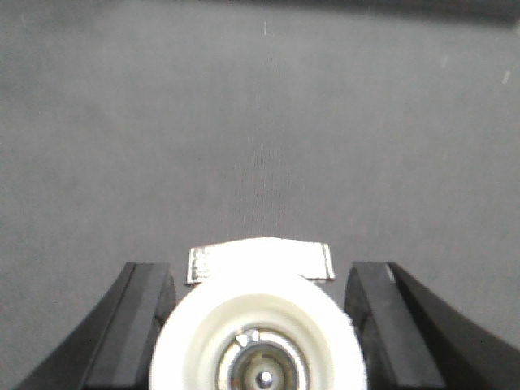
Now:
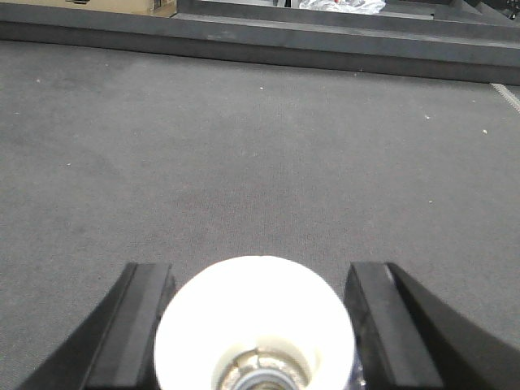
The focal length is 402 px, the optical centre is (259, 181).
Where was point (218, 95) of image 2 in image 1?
[218, 36]
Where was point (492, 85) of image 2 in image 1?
[516, 24]
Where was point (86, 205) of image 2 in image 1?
[78, 159]
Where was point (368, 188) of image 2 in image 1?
[379, 141]
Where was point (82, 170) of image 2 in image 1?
[73, 120]
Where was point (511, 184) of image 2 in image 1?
out of view
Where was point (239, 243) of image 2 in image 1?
[241, 200]
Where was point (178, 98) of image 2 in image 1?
[174, 40]
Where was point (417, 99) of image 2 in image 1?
[434, 41]
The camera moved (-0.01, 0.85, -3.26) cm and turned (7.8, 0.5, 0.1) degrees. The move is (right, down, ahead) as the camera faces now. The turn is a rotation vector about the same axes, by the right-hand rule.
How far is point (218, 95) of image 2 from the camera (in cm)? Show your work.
Same point in image 1: (218, 36)
Lens distortion: small
Corrected for the turn = (218, 36) rotated by (-7.8, -0.5, -0.1) degrees = (216, 95)
Shift in x = 216 - 218 = -2 px, too small to triangulate
Depth by eye: about 76.2 cm
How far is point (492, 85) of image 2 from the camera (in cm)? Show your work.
Same point in image 1: (516, 24)
Lens distortion: small
Corrected for the turn = (516, 24) rotated by (-7.8, -0.5, -0.1) degrees = (500, 84)
Shift in x = 500 - 492 = 8 px, too small to triangulate
Depth by eye: about 88.8 cm
